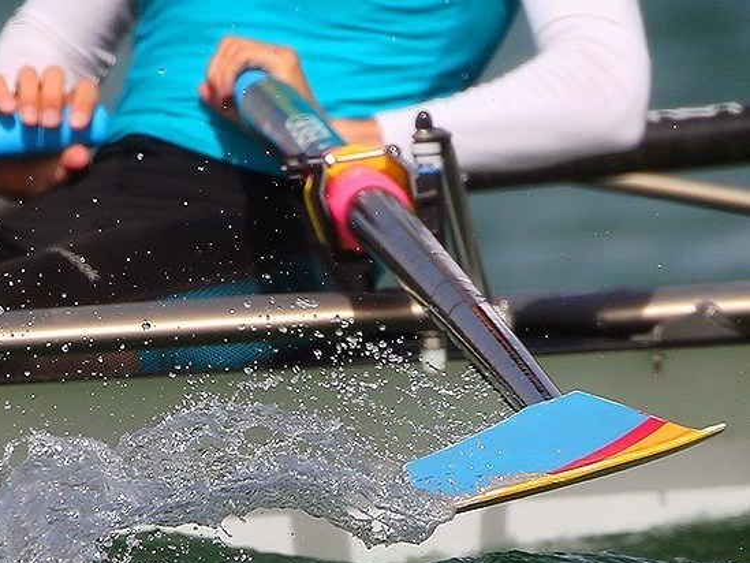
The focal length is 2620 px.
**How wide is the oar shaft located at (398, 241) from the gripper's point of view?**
0.04m

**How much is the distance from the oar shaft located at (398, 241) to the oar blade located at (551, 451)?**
0.24m

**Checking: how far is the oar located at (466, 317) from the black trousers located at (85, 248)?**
0.37m

